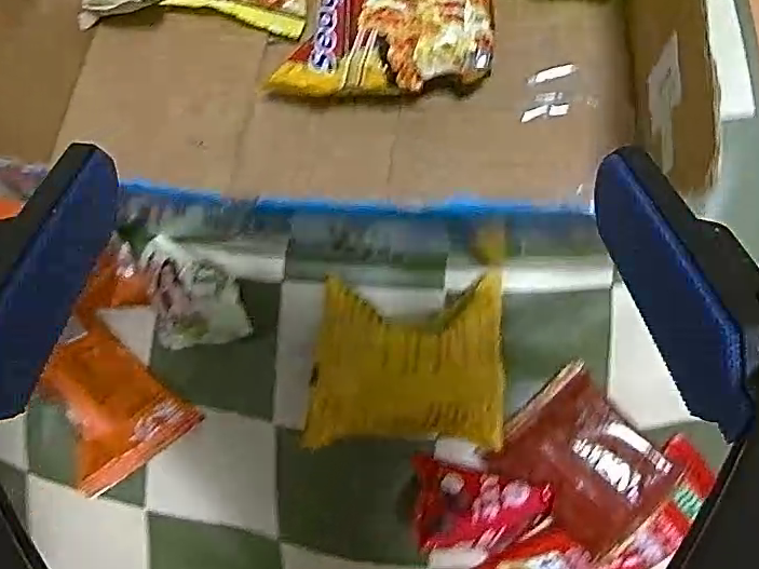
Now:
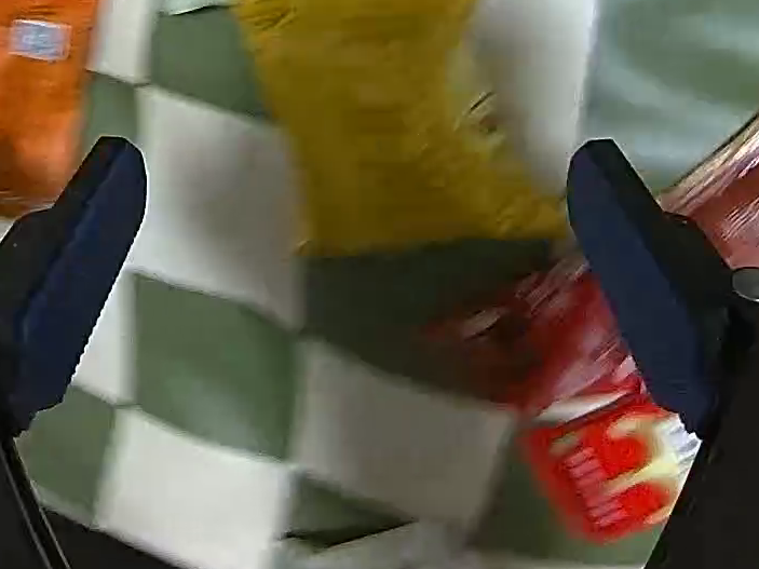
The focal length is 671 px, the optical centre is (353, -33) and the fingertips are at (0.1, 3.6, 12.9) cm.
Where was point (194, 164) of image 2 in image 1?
[192, 441]
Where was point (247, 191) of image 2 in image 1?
[229, 454]
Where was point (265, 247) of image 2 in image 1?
[247, 488]
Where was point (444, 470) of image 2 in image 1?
out of view
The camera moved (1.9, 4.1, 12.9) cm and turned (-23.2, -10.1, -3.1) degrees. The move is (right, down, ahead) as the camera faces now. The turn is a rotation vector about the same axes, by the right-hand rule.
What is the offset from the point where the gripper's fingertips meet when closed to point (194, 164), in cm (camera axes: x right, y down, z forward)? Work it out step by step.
In image 1: (192, 441)
Lens distortion: too large to triangulate
Estimated depth ≈ 21.2 cm
Right of the camera ≈ -5.3 cm
Down from the camera ≈ 6.6 cm
From the fingertips = (right, down, depth) − fingertips = (-5.3, 6.6, 21.2) − (0.1, 3.6, 12.9) = (-5.4, 3.0, 8.3) cm
If I closed now, would that point be between the fingertips? no
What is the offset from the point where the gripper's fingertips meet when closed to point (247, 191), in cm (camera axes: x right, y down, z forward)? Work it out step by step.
In image 1: (229, 454)
Lens distortion: too large to triangulate
Estimated depth ≈ 20.4 cm
Right of the camera ≈ -3.4 cm
Down from the camera ≈ 7.2 cm
From the fingertips = (right, down, depth) − fingertips = (-3.4, 7.2, 20.4) − (0.1, 3.6, 12.9) = (-3.5, 3.6, 7.5) cm
If I closed now, would that point be between the fingertips? no
